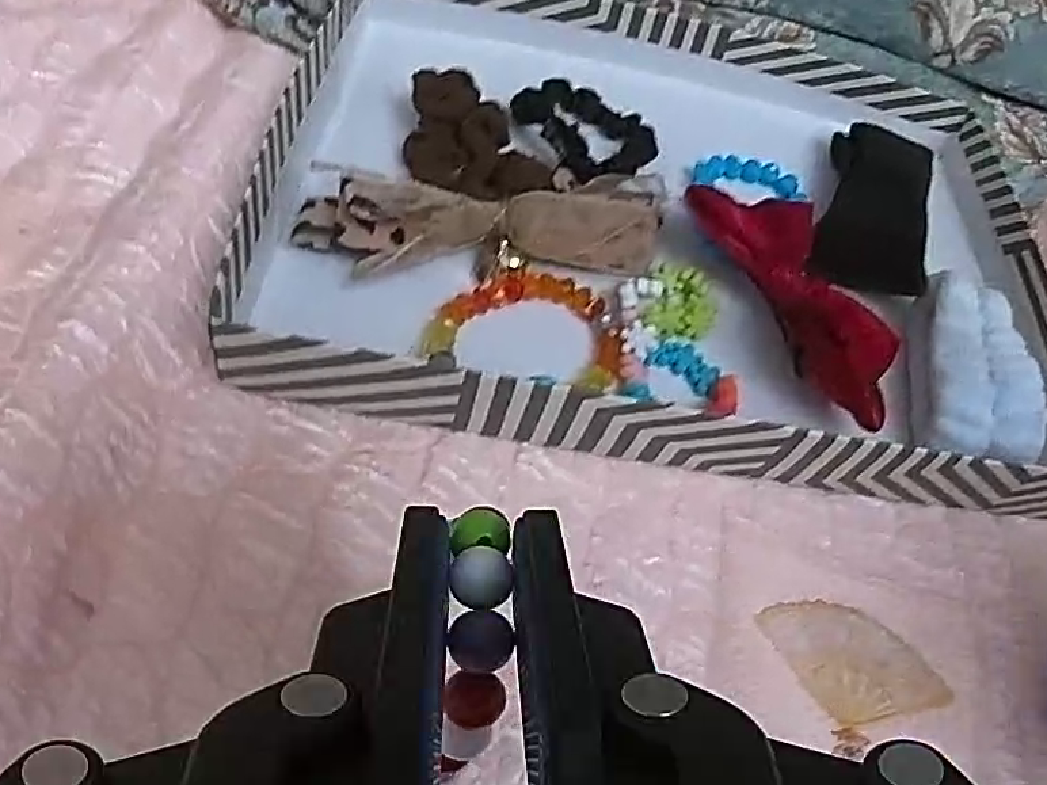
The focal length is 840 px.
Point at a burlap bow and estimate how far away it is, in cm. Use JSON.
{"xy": [601, 227], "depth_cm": 30.2}
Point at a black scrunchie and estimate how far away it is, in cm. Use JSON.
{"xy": [540, 110], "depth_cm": 34.6}
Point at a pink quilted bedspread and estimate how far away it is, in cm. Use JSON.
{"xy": [126, 532], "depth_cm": 22.5}
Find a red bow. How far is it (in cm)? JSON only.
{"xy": [841, 342], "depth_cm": 28.4}
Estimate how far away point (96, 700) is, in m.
0.194
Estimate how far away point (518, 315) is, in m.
0.295
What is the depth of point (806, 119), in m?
0.403
